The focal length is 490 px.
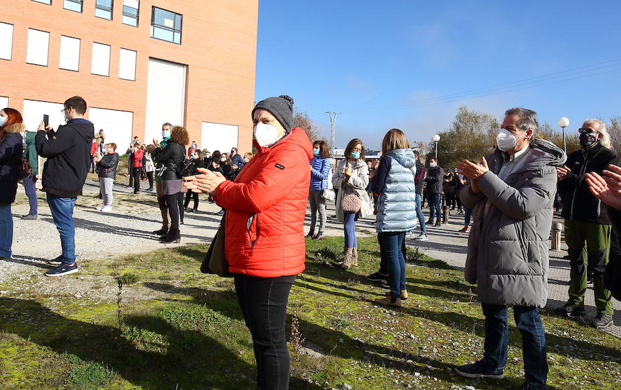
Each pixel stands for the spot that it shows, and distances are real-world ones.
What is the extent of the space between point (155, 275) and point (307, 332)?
257 centimetres

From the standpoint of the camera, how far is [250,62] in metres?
39.2

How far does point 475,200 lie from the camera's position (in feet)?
12.0

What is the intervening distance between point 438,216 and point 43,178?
11.6 m

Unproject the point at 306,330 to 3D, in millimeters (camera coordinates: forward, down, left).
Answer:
(4599, 1253, 29)

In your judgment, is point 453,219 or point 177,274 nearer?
point 177,274

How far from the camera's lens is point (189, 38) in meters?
35.6

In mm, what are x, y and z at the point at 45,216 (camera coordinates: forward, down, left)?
(10916, 447, 5680)

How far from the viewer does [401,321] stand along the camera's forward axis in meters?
5.05

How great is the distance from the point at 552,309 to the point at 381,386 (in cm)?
325

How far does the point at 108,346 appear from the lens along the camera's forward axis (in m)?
3.88

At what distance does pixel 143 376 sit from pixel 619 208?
3.14 meters

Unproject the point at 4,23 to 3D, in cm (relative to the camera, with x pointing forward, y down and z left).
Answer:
(2753, -941, 1667)

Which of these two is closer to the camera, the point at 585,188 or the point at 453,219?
the point at 585,188

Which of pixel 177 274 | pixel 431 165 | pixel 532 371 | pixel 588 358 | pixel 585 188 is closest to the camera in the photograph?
pixel 532 371

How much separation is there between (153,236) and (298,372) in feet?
21.2

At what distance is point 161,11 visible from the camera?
34.2m

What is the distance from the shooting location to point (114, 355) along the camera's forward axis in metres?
3.73

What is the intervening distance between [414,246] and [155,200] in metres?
9.21

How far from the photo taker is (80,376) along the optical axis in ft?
11.0

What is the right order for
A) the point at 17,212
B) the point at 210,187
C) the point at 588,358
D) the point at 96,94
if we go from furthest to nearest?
1. the point at 96,94
2. the point at 17,212
3. the point at 588,358
4. the point at 210,187

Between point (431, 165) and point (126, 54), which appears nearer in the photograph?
point (431, 165)

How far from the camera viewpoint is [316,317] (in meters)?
4.99
